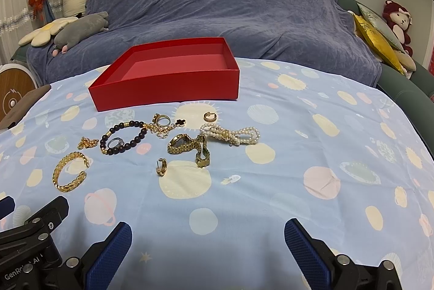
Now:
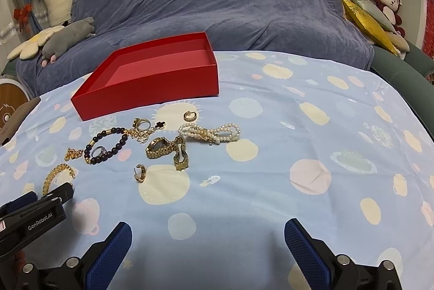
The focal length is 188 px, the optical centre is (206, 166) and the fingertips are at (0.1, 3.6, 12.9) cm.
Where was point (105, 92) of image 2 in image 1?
[123, 85]
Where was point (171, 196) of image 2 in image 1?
[192, 192]
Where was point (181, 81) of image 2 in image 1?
[203, 82]
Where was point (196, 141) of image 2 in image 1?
[217, 141]
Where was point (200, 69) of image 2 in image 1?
[220, 72]
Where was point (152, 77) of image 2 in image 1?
[171, 75]
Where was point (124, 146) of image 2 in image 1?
[143, 139]
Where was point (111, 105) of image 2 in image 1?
[129, 99]
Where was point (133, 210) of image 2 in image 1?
[153, 203]
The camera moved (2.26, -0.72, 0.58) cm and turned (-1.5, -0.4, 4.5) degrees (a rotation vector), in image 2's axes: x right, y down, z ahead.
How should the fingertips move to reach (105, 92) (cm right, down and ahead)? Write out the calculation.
In image 1: (123, 85)
Lens distortion: too large to triangulate
Estimated depth ≈ 23.6 cm
Right of the camera ≈ -15.1 cm
Down from the camera ≈ -11.1 cm
From the fingertips = (right, down, depth) - fingertips = (-15.1, -11.1, 23.6) - (0.1, 3.6, 12.9) = (-15.2, -14.7, 10.7) cm
Is that point where the fingertips would close? no
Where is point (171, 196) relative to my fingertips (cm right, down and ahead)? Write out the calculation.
In image 1: (192, 192)
Lens distortion: small
With the camera's turn undone = (192, 192) rotated by (1.5, 0.4, -4.5) degrees = (195, 188)
Disparity in x = 195 - 171 = 24 px
Pixels from centre = 195 - 206 = -11 px
Depth = (focal length × move right - pixels from centre × move ahead) / disparity = (188 × 2.26 - (-11) × 0.58) / 24 = (424.88 - (-6.38)) / 24 = 431.26 / 24 = 18.0 cm
Right of the camera ≈ -3.5 cm
Down from the camera ≈ 2.9 cm
From the fingertips = (right, down, depth) - fingertips = (-3.5, 2.9, 18.0) - (0.1, 3.6, 12.9) = (-3.6, -0.7, 5.1) cm
Is that point where the fingertips would close? no
